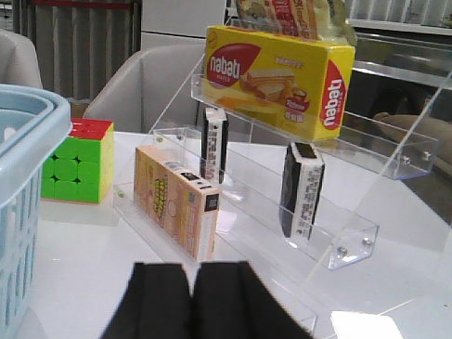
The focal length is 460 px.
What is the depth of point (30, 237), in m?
0.355
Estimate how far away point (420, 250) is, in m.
0.568
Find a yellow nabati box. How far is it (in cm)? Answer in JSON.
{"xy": [274, 76], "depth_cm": 46.8}
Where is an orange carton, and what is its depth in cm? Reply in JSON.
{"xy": [173, 199], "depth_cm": 50.4}
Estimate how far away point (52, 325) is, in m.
0.391
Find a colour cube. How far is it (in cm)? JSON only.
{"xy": [79, 159], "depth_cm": 58.0}
